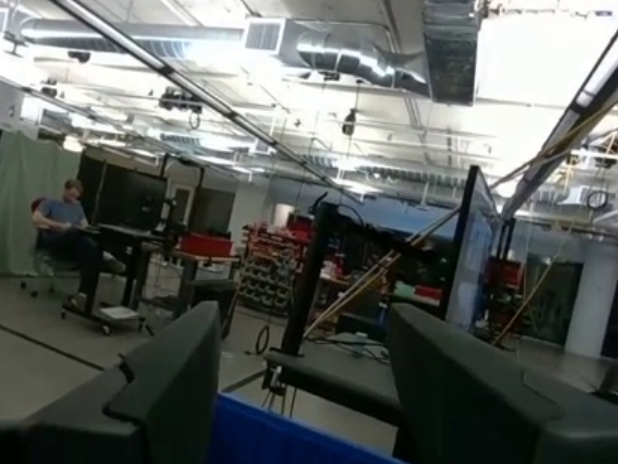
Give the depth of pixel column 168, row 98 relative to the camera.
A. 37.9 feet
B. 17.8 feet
B
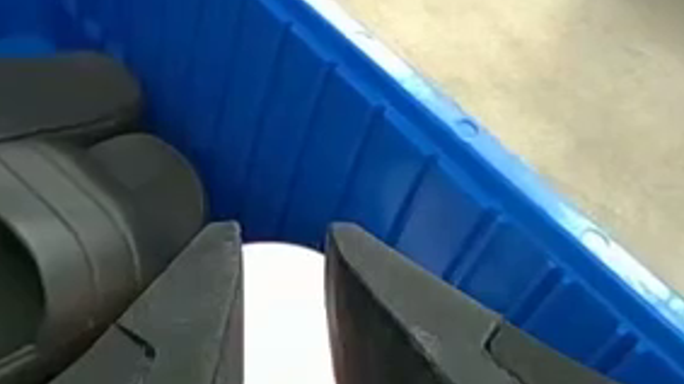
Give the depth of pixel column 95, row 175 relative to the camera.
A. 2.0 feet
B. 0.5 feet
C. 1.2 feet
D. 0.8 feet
C
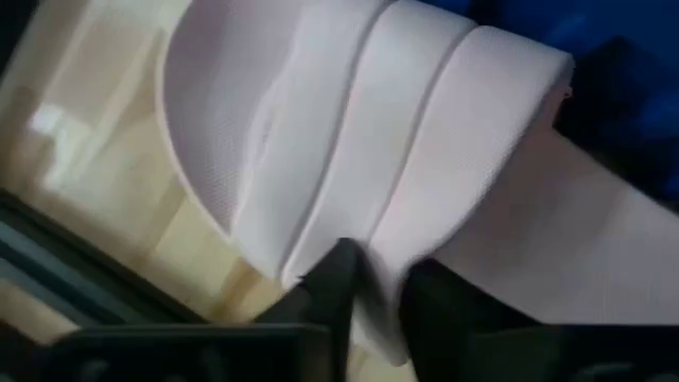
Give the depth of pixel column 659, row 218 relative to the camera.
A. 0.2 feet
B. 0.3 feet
B
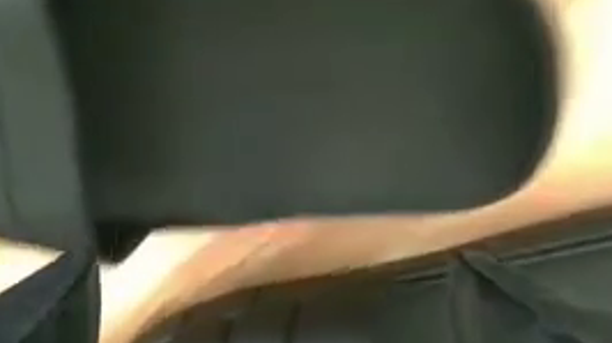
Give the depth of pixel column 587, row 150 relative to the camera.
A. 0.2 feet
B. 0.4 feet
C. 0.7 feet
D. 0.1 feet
C
